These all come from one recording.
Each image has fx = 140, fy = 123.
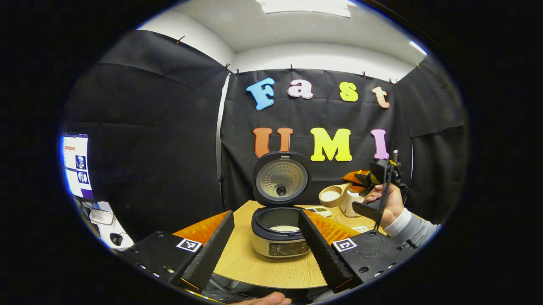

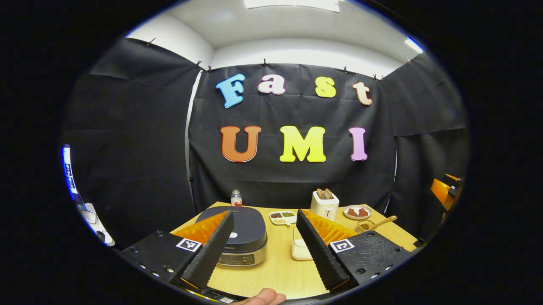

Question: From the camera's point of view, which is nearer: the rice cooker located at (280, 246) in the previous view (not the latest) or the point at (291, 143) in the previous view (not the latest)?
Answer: rice cooker located at (280, 246) in the previous view (not the latest)

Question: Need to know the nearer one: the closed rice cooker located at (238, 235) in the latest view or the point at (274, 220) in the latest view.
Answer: closed rice cooker located at (238, 235) in the latest view

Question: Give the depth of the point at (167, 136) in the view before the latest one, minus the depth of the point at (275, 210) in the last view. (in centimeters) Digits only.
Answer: -16.3

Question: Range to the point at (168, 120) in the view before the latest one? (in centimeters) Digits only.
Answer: 62.9

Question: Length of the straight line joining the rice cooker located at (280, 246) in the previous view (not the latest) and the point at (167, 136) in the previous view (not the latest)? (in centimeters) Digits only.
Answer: 84.6

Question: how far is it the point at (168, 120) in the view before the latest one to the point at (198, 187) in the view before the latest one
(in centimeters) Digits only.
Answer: 57.2

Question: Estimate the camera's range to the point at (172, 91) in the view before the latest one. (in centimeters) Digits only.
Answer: 60.6

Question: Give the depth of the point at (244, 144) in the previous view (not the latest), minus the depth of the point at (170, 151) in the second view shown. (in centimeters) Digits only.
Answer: 27.3

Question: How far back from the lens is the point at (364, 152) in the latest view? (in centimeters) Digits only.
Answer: 84.3

